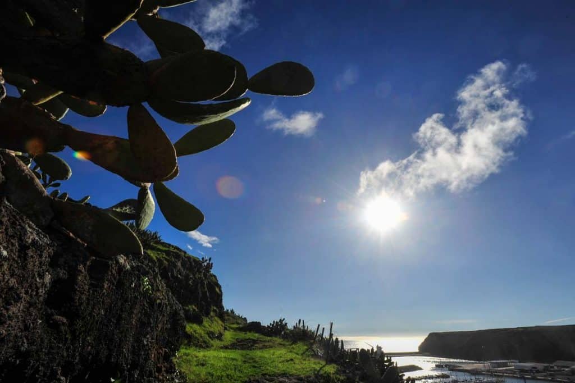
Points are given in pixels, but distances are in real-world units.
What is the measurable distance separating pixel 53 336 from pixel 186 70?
351 cm

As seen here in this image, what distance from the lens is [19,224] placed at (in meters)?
3.11

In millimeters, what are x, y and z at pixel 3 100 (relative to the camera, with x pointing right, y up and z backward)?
(-2653, 848, -2857)

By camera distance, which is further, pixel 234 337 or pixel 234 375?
pixel 234 337

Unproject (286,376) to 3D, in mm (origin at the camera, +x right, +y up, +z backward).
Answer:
(-50, -6544, -10812)

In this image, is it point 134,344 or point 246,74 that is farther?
point 134,344

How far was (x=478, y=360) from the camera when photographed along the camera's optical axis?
63469 mm

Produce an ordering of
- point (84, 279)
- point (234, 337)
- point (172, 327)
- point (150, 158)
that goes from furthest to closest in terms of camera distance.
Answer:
point (234, 337) → point (172, 327) → point (84, 279) → point (150, 158)

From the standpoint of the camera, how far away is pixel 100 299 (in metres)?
4.32

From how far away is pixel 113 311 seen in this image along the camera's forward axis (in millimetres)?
4574

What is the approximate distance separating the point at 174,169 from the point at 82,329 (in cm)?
302

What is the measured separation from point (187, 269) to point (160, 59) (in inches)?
775

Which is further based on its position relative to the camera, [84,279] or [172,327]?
[172,327]

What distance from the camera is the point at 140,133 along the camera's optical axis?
2268mm

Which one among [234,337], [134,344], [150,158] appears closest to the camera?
[150,158]

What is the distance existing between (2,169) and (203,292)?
18568 mm

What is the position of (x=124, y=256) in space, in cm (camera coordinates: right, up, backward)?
(-277, -111, -519)

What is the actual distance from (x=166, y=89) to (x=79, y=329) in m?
3.61

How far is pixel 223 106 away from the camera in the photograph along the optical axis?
2473mm

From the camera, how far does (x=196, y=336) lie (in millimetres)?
14641

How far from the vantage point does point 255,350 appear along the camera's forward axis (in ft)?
52.8

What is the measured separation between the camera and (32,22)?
3.21 meters

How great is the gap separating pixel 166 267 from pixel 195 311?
3038 millimetres
